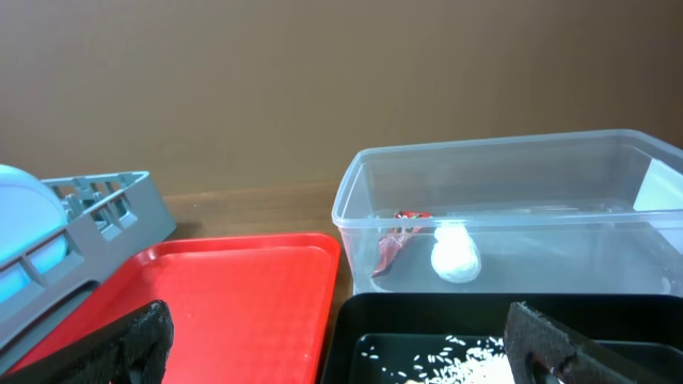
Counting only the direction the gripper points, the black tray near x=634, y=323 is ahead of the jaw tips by 12.7 cm.
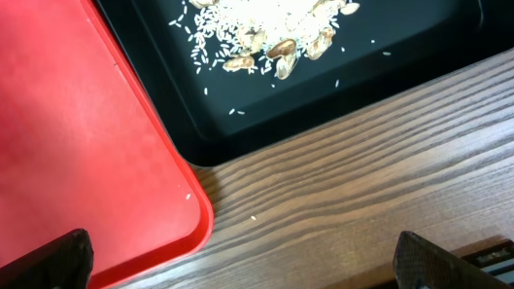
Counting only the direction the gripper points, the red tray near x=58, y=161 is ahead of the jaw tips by 19.1 cm.
